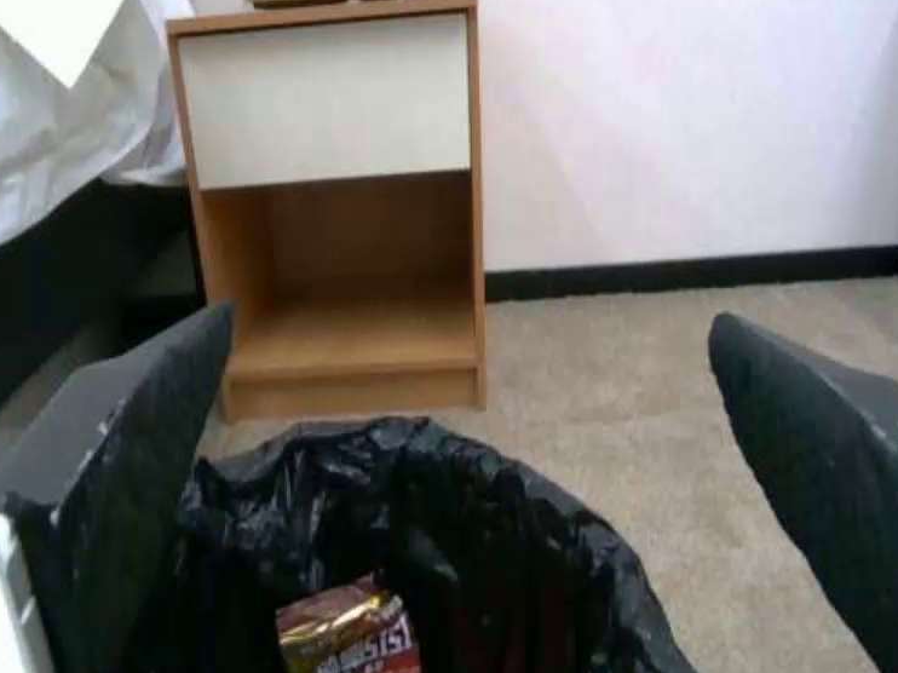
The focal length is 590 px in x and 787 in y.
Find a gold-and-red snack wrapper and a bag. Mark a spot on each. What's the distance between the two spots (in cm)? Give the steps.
Gold-and-red snack wrapper: pixel (349, 644), depth ≈ 32.2 cm
Bag: pixel (525, 568), depth ≈ 30.1 cm
Difference in the image plane ≈ 10.0 cm
Depth difference = 32.2 - 30.1 = 2.1 cm
Total distance = sqrt(difference in the image plane^2 + depth difference^2) = sqrt(10.0^2 + 2.1^2) = 10.2 cm
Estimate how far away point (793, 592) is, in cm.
59.5
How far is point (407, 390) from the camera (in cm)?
89.6
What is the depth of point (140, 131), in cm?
63.3
